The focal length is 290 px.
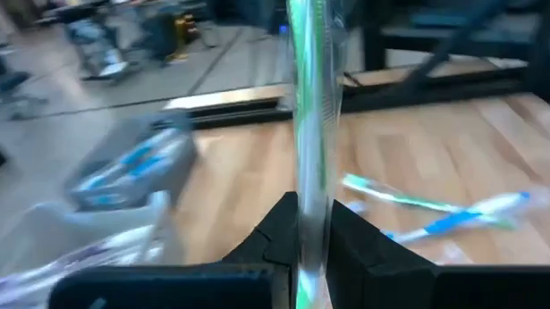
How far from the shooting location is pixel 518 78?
0.492 meters

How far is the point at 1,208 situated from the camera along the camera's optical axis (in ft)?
6.789

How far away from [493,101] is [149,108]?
9.809 feet

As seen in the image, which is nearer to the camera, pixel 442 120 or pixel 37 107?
pixel 442 120

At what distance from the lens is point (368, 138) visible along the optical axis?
0.471 metres

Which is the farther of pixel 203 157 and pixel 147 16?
pixel 147 16

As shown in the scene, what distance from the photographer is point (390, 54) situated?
74.4 centimetres

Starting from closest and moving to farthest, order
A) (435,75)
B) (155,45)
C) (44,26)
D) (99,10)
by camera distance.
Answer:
(435,75), (99,10), (155,45), (44,26)

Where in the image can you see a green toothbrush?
[310, 109]

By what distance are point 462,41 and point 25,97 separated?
469.1 cm

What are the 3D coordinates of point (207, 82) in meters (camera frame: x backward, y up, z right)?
(-3.189, 0.788, -0.732)

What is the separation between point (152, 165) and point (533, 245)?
0.492 metres

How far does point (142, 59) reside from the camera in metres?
4.046

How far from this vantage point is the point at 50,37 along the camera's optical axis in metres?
4.618

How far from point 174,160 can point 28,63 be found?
5194 mm

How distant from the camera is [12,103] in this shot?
3.536 metres

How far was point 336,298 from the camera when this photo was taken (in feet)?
0.261

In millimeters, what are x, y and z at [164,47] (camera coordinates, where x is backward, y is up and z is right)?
(-3874, 1422, -1473)
